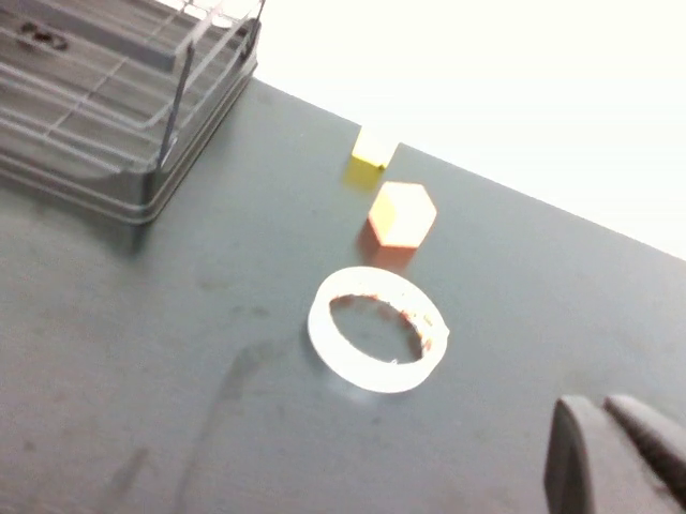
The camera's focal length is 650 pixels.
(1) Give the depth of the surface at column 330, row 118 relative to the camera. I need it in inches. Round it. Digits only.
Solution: 26
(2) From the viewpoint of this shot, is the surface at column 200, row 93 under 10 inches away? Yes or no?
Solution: No.
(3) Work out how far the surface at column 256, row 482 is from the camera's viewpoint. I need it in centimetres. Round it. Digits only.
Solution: 35
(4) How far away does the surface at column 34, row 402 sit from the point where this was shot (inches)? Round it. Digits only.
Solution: 13
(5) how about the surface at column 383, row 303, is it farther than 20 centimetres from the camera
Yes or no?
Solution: Yes.
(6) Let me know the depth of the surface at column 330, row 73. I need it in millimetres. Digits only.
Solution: 684
